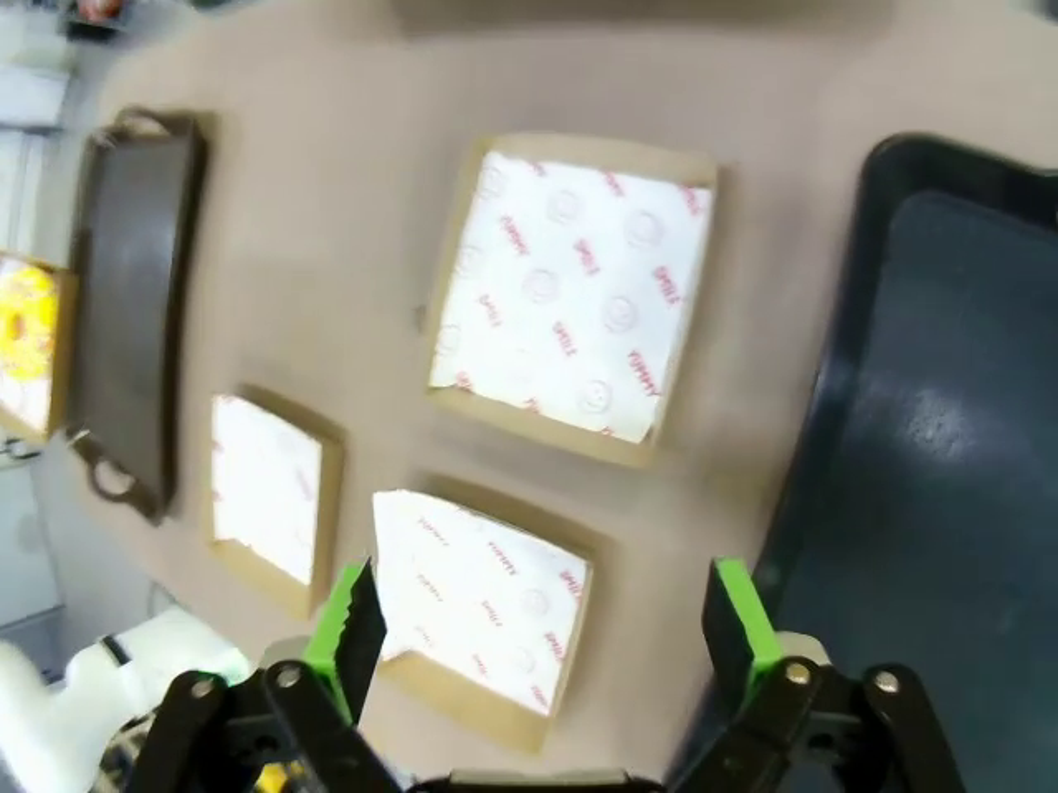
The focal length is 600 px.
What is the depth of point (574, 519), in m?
0.325
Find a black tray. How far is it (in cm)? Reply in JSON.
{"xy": [144, 164], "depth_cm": 48.1}
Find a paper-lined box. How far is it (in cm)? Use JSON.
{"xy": [579, 238], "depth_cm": 30.1}
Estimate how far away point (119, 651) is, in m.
0.603
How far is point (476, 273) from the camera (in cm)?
31.9
